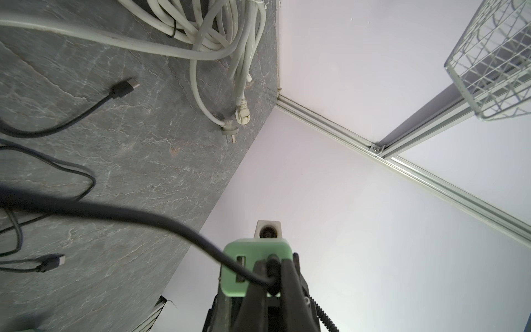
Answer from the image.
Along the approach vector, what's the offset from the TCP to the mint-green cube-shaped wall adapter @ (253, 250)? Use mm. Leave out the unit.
7
